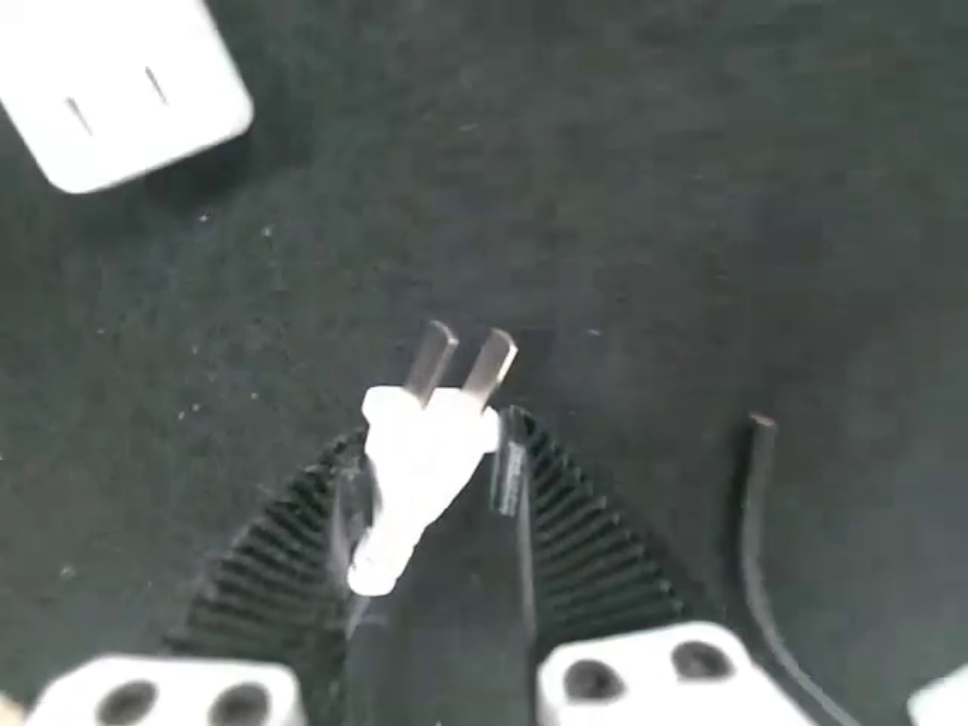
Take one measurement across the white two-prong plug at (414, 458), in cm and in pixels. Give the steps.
True size ≈ 2.1 cm
Opposite edges: (366, 449), (474, 471)
Size in the image = √((474 - 366)² + (471 - 449)²) = 110 px
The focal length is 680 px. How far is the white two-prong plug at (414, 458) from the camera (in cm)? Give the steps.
Depth = focal length × true size / size in the image = 680 × 2.1 / 110 = 13.0 cm
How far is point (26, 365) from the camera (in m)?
0.13
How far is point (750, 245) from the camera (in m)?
0.14
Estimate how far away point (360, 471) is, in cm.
11.6
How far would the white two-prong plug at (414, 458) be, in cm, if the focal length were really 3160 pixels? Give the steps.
Depth = focal length × true size / size in the image = 3160 × 2.1 / 110 = 60.3 cm
